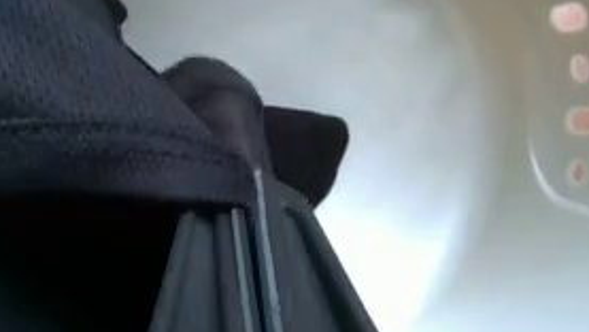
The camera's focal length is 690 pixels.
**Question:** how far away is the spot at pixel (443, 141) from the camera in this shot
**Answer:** The depth is 17 inches.

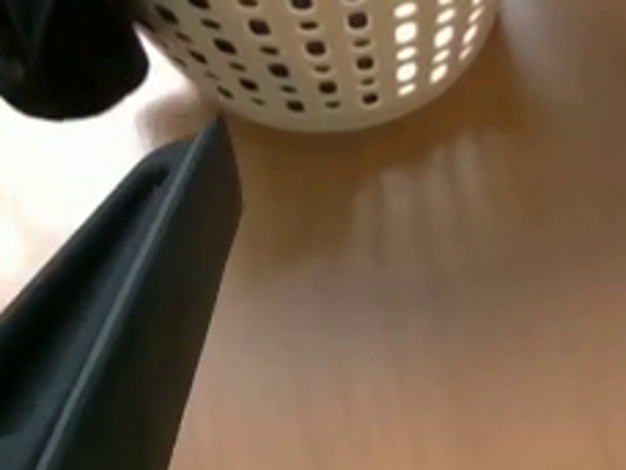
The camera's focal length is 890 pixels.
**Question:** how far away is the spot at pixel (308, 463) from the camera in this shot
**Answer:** The depth is 27 inches.

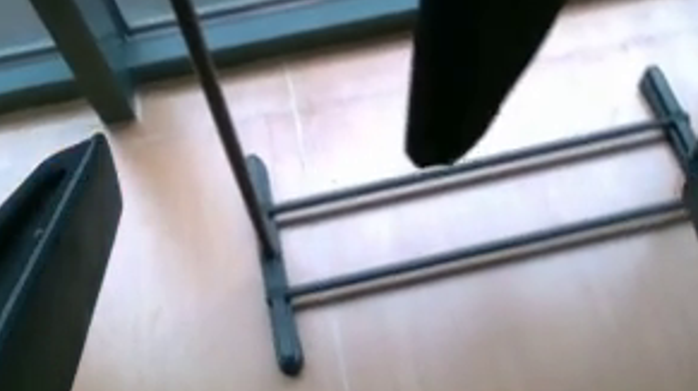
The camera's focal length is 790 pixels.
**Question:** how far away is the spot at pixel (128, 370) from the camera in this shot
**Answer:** The depth is 47 inches.

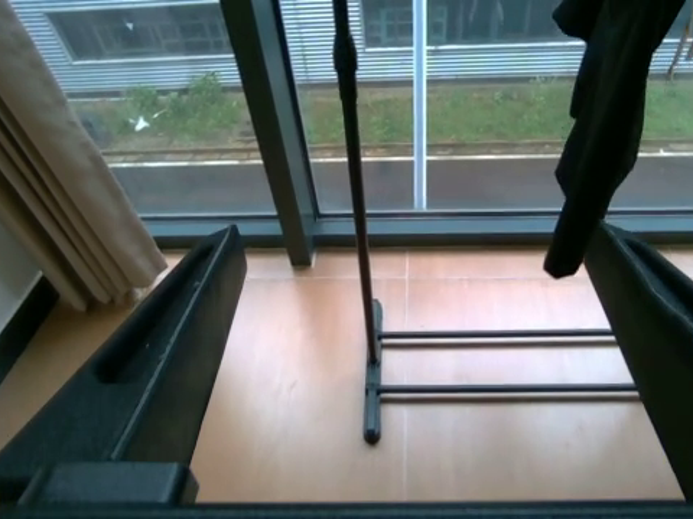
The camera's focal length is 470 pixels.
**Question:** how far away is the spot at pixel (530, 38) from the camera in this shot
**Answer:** The depth is 41 inches.

